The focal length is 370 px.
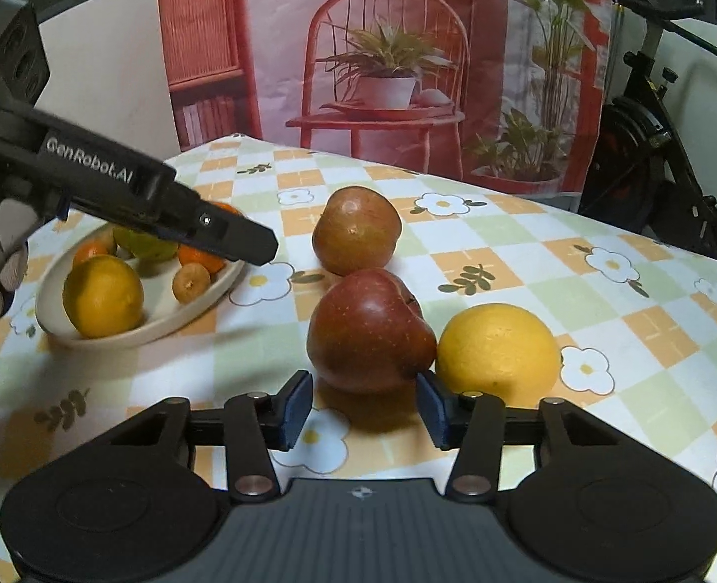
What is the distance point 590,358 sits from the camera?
0.646 feet

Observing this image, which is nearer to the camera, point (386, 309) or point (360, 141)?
point (386, 309)

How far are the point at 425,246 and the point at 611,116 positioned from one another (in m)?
1.133

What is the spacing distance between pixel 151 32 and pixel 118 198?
117.2 centimetres

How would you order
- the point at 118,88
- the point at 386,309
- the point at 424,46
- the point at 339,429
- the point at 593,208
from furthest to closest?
the point at 593,208 > the point at 118,88 > the point at 424,46 > the point at 339,429 > the point at 386,309

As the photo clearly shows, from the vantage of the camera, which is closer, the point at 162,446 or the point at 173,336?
the point at 162,446

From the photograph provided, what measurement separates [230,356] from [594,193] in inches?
52.25

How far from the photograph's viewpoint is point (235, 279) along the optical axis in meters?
0.272

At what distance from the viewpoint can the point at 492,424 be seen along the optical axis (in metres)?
0.078

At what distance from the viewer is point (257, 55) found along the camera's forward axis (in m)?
0.693

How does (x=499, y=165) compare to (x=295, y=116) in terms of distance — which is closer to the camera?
(x=295, y=116)

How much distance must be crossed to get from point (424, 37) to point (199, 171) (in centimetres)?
63.5

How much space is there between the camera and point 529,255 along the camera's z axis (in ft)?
0.951

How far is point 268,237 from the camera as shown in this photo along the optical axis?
0.513 ft

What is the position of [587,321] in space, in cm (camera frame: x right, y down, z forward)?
(15.8, 2.2, 22.3)

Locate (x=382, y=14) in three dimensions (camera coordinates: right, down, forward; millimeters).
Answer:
(54, -636, 682)

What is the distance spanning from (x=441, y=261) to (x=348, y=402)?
14.4 centimetres

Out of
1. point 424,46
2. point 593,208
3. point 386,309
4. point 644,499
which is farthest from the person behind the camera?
point 593,208

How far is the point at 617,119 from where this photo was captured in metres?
0.897

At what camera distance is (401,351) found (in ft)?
0.445

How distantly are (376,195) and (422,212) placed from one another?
0.360 feet

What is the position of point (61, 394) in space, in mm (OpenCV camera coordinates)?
(-195, 68, 180)

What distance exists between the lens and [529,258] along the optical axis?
284 millimetres
